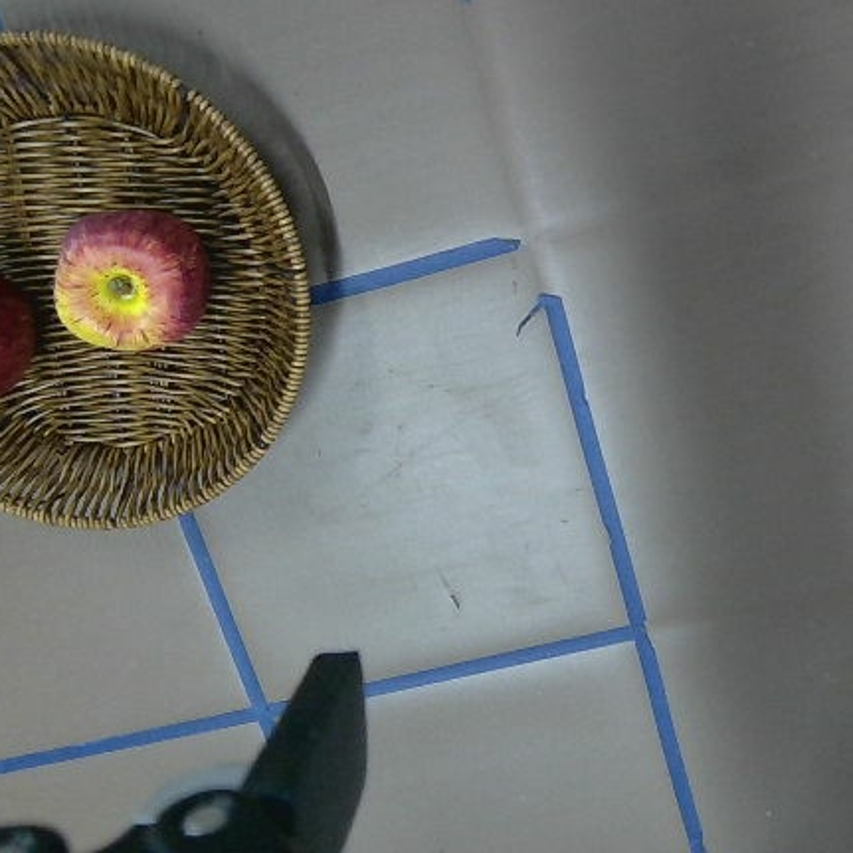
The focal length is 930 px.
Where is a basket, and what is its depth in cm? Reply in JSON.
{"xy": [40, 129], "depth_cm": 47.4}
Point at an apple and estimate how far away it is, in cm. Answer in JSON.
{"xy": [133, 268], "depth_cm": 42.9}
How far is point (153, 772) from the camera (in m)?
0.585
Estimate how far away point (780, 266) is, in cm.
48.4
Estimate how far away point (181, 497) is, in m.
0.492
